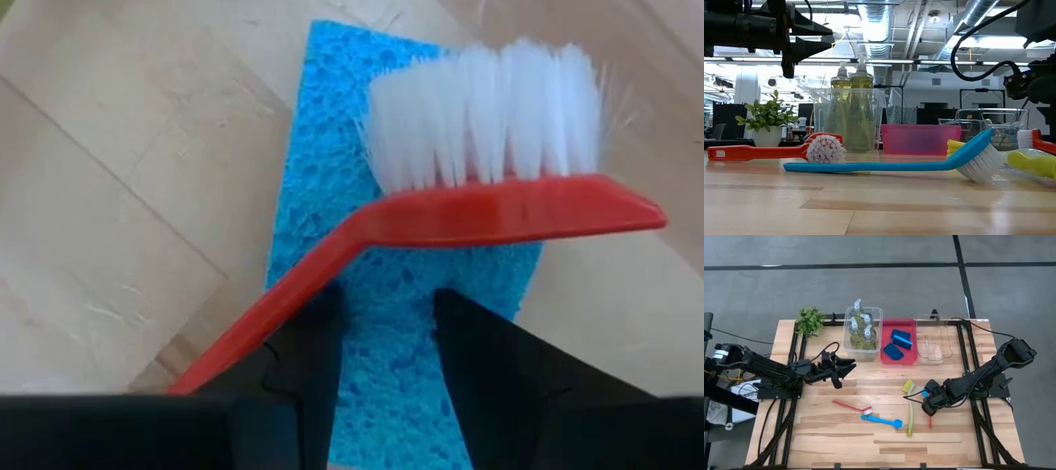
Estimate the distance from the camera to the flat blue rectangular sponge located at (386,310). -> 10.8 cm
